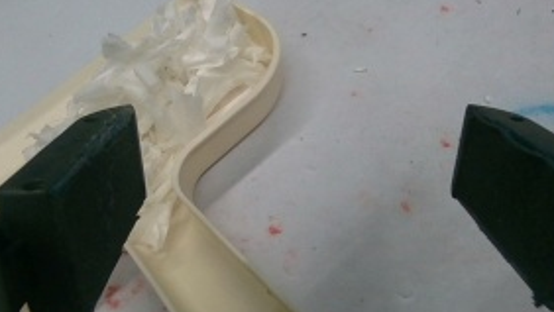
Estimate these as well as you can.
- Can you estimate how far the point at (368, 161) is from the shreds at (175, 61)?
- 3.3 in.
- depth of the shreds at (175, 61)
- 6.7 in.
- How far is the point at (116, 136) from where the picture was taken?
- 3.6 in.
